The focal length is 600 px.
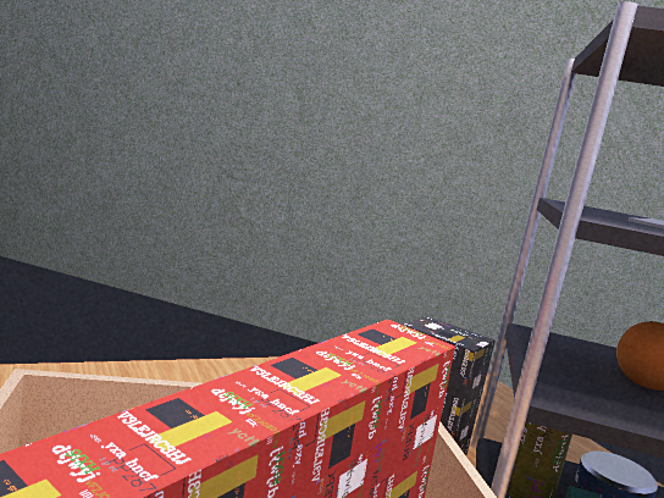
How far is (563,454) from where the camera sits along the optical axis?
640 mm

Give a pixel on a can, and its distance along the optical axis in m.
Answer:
(617, 482), 0.676 m

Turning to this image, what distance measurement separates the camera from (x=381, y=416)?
1.129 feet

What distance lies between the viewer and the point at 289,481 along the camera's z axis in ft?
0.947

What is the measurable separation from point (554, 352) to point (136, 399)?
0.456 m

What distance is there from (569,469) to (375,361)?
533mm

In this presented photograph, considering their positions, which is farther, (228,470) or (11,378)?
(11,378)

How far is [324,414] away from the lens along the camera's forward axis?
296 mm

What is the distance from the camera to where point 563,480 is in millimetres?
729

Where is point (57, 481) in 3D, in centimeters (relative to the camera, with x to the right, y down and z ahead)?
(-10.1, 8.6, 21.8)

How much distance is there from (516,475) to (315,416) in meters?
0.455

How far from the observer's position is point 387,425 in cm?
35.3

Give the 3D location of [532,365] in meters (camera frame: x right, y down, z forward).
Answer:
(0.169, 0.098, 0.502)

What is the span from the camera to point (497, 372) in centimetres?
78.0

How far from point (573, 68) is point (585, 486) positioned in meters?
0.488

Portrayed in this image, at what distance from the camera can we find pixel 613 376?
63.3cm
